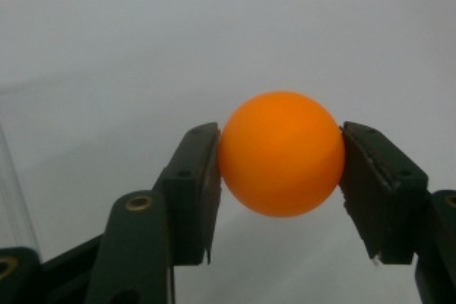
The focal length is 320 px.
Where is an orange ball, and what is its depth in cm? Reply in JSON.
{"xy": [281, 149], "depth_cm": 8.2}
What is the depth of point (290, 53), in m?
0.246
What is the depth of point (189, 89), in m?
0.210
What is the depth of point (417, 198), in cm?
6.8
